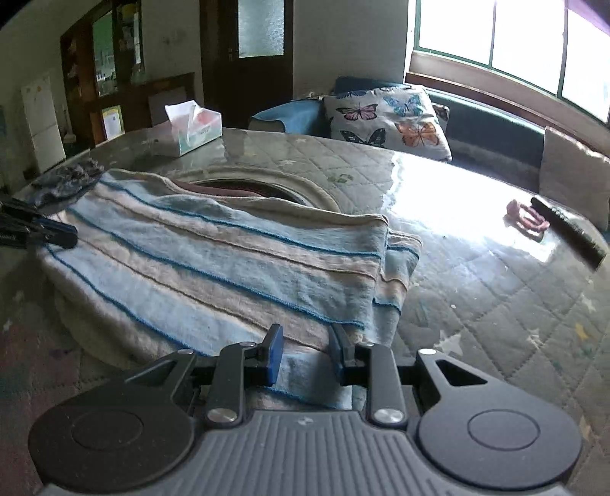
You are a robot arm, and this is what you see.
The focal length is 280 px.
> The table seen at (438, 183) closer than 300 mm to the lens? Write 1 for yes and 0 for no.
0
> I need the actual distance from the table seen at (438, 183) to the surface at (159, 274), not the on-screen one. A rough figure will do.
About 379 mm
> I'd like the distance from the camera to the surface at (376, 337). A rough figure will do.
About 152 mm
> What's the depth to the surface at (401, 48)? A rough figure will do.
About 1362 mm
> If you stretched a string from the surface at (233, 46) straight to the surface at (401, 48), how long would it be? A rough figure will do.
About 1550 mm
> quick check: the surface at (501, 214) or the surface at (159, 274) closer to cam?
The surface at (159, 274)
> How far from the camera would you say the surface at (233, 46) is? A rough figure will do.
About 1970 mm
